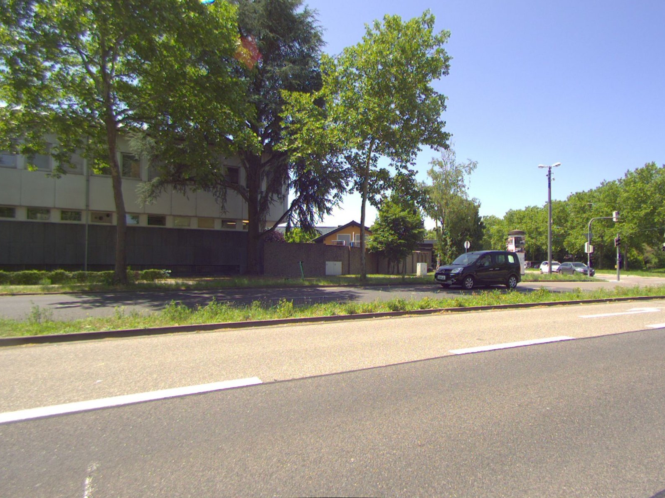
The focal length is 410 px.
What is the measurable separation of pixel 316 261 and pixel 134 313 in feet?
75.0

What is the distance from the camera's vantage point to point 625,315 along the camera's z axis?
9979 millimetres

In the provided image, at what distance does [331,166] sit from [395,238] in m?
14.6

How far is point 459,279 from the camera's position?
18672mm

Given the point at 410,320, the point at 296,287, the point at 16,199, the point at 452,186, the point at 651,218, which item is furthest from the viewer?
the point at 651,218

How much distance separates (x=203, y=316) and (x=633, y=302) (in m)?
13.2

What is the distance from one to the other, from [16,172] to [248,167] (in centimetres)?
1209

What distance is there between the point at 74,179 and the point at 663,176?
6914cm

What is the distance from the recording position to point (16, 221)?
73.8 feet

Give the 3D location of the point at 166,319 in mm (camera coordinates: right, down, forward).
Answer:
(-3254, 1329, 8058)

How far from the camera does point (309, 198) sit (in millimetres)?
25606

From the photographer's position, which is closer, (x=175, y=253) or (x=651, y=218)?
(x=175, y=253)

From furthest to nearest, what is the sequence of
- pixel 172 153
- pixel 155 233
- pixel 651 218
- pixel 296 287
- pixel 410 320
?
pixel 651 218 → pixel 155 233 → pixel 172 153 → pixel 296 287 → pixel 410 320

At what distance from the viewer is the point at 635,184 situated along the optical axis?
5967cm

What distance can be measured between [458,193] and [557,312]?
31.8 metres

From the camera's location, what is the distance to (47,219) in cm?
2317

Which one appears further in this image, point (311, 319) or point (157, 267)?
point (157, 267)

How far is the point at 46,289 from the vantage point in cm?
1390

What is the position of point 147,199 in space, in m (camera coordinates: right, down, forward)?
(-11.25, -2.89, 25.14)

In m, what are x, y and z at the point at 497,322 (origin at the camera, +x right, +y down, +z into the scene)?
(3.56, 1.52, 8.75)

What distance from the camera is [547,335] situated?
742cm

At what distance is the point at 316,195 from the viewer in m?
24.6

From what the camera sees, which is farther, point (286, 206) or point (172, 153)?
point (286, 206)
